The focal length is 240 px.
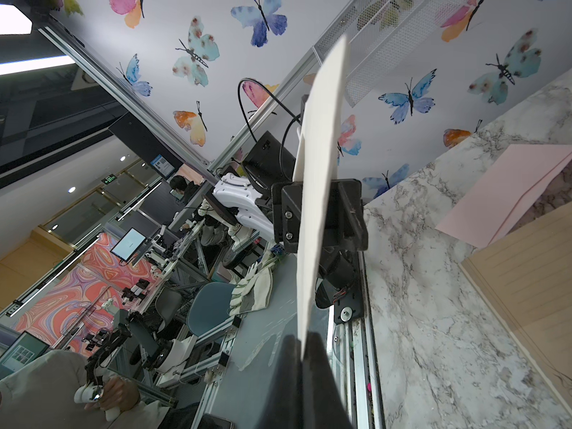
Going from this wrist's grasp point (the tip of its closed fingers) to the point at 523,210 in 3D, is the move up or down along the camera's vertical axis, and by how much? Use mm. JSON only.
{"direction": "up", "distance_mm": 56}

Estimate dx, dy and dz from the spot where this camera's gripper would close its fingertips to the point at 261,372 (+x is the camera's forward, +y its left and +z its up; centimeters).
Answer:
(50.4, 6.3, -31.5)

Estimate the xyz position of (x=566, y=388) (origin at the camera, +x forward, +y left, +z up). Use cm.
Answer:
(23.7, -29.0, -16.7)

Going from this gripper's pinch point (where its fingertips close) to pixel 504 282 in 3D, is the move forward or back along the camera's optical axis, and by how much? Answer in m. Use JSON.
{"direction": "forward", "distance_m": 0.200}

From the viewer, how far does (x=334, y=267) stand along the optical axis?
1.746 feet

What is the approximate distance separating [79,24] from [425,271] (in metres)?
0.976

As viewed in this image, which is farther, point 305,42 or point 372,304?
point 305,42

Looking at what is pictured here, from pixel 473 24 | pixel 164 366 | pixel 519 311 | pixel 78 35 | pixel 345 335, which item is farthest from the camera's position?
pixel 164 366

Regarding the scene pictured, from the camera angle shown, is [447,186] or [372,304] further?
[447,186]

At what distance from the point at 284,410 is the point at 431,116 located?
76.4cm

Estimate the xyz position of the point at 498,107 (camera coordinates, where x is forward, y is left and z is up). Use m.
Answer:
(0.596, -0.550, 0.257)

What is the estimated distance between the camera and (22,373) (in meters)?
0.774

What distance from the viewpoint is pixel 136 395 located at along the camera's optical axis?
0.927 meters

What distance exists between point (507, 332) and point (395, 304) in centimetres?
16.6

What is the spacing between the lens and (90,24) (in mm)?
624

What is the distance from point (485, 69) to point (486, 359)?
61.5cm

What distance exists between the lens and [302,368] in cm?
7.7

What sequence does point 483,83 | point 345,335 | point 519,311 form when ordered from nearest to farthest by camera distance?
1. point 519,311
2. point 345,335
3. point 483,83

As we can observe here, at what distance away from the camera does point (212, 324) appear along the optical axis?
52.89 inches

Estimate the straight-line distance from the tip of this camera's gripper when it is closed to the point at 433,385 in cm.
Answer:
34.8

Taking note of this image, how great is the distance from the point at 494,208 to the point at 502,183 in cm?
5.8

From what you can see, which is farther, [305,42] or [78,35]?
[78,35]

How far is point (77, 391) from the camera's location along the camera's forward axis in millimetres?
800

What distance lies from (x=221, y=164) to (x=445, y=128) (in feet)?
2.151

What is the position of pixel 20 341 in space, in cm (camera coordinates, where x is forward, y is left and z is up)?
(214.7, 225.9, -101.1)

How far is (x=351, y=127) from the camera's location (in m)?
0.693

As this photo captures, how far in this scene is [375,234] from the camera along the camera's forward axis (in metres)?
0.609
